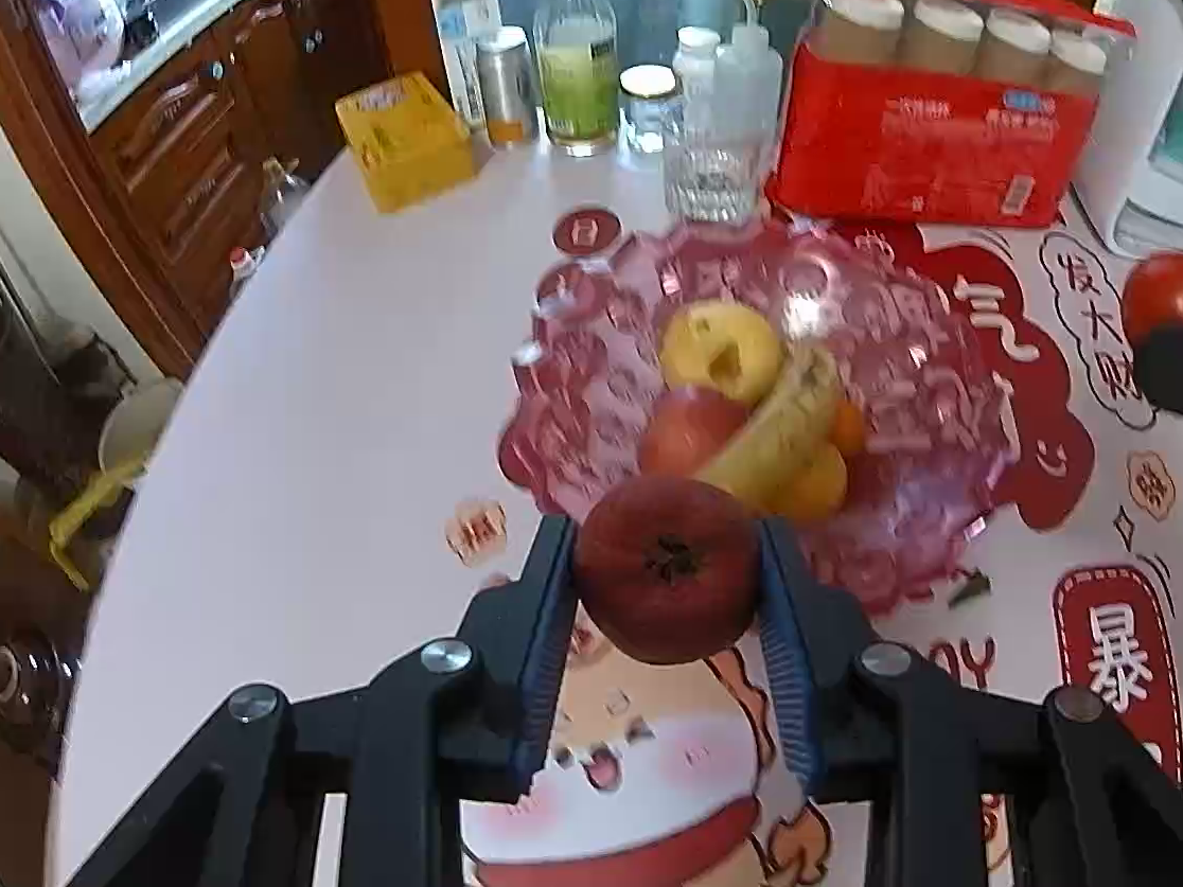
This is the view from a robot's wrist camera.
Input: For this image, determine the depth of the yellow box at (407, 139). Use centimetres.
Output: Its depth is about 54.5 centimetres.
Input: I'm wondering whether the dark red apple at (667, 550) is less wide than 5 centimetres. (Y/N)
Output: Y
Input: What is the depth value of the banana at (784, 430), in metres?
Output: Roughly 0.304 metres from the viewpoint.
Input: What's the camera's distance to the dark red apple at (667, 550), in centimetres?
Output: Depth: 10.4 centimetres.
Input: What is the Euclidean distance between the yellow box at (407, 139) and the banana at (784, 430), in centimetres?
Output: That's roughly 44.8 centimetres.
